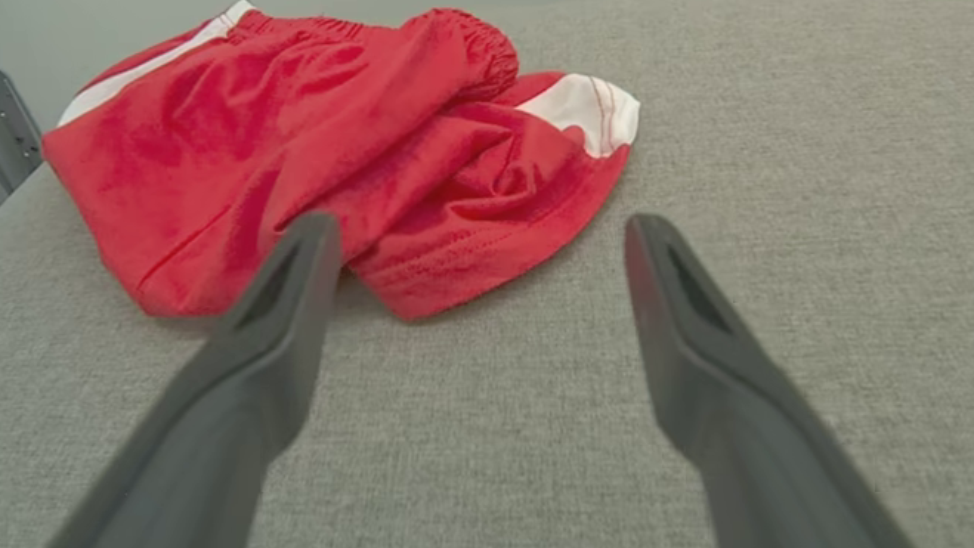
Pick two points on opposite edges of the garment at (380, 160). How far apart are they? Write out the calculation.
Physical size ≈ 20.8 cm
Endpoints: (46, 156), (624, 163)
Apparent size = √((624 - 46)² + (163 - 156)²) = 578 px
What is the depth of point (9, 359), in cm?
24.5
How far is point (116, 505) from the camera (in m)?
0.06
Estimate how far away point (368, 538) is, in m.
0.17
